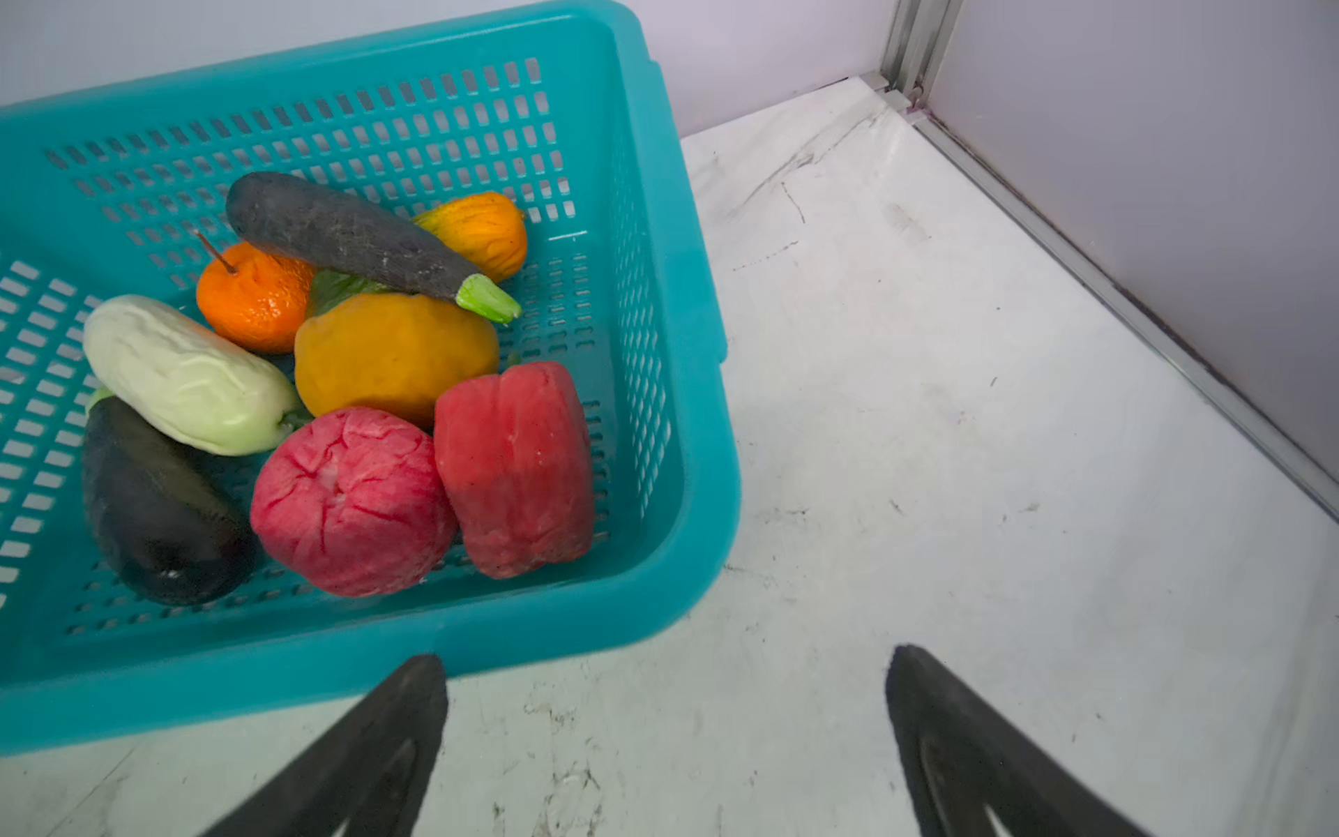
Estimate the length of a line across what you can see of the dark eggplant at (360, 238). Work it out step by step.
Actual span ≈ 12.6 cm
Edge pixels: (227, 197), (487, 277)
Span in pixels = √((487 − 227)² + (277 − 197)²) = 272 px
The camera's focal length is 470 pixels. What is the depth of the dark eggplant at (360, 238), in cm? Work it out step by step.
Depth = focal length × actual span / span in pixels = 470 × 12.6 / 272 = 21.8 cm
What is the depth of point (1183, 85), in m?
0.241
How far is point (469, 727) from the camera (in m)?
0.183
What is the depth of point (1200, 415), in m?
0.211
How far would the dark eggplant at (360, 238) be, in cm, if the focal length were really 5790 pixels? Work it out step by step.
Depth = focal length × actual span / span in pixels = 5790 × 12.6 / 272 = 268.2 cm
